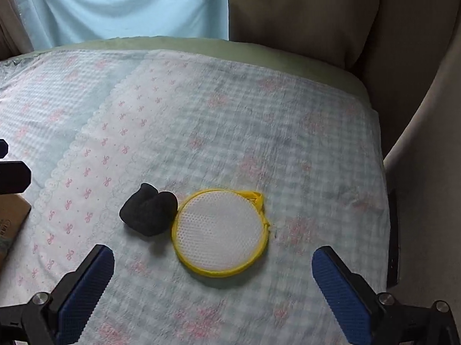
need width of the white dimpled cloth
Give it in meters. Tell me briefly.
The physical width of the white dimpled cloth comes out to 0.108m.
How far back from the lens is the white dimpled cloth, in meters? Tell me briefly.
Measured from the camera, the white dimpled cloth is 0.262m away.
